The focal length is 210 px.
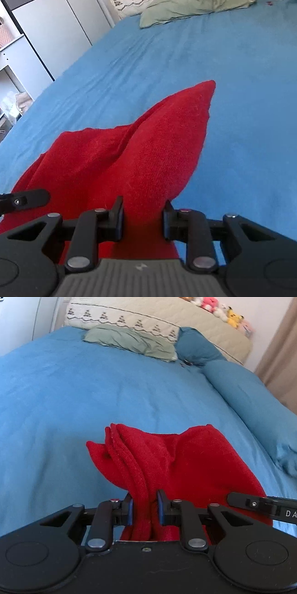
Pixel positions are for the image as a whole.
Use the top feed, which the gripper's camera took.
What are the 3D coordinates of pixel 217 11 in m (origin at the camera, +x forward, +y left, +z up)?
(0.840, -0.336, 0.666)

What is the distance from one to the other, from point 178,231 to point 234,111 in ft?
1.004

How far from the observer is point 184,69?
0.520 meters

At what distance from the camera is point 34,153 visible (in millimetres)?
501

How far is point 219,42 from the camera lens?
576 millimetres

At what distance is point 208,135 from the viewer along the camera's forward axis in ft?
1.088

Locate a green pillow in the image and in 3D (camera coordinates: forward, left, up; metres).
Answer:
(195, 5), at (0.880, -0.242, 0.721)

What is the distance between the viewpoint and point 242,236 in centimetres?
7.0

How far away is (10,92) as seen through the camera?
1.114 m

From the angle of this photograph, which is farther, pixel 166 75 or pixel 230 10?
pixel 230 10

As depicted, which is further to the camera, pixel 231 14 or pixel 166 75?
pixel 231 14

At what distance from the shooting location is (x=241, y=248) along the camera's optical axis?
2.47 inches

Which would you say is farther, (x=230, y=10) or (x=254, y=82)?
(x=230, y=10)

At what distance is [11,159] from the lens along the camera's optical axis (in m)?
0.534

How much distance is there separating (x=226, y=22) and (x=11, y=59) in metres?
0.998

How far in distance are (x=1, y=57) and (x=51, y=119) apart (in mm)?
552

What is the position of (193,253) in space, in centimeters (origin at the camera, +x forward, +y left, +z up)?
(6.2, -1.5, -3.4)

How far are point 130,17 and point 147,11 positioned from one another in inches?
14.09
